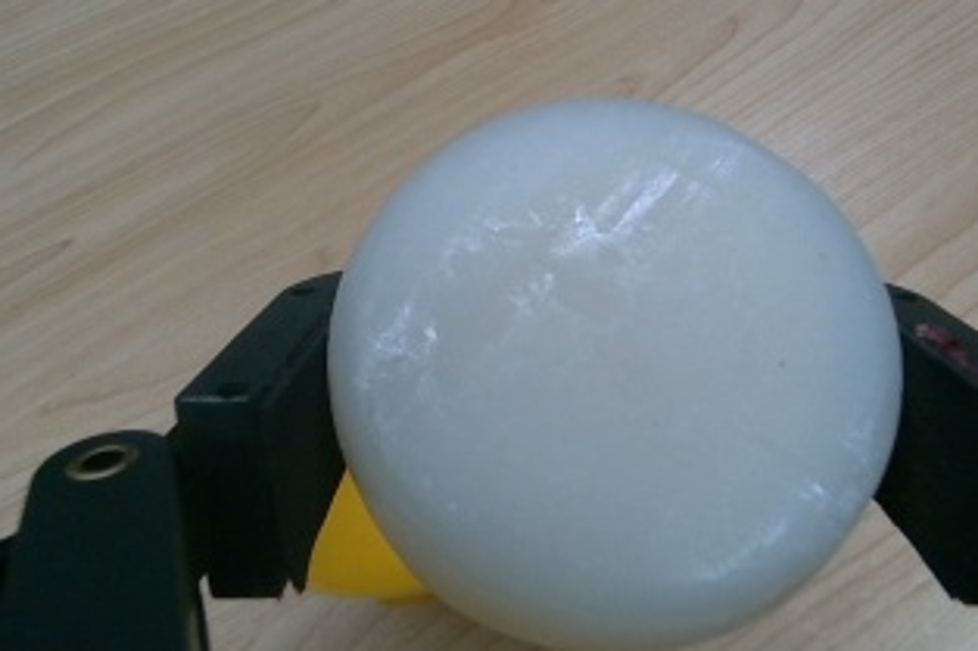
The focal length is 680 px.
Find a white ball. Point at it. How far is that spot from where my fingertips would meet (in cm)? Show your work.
Where the fingertips would meet: at (584, 322), depth ~ 11.4 cm
White ball: at (615, 375), depth ~ 6.8 cm
Forward = object depth - fingertip depth = 6.8 - 11.4 = -4.6 cm
Right of the fingertips ~ -0.1 cm
Down from the fingertips ~ 0.2 cm
Straight-line distance = sqrt(forward**2 + right**2 + down**2) = sqrt((-4.6)**2 + (-0.1)**2 + 0.2**2) = 4.6 cm
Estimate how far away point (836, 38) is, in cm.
25.1
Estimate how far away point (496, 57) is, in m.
0.260
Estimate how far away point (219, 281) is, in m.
0.223
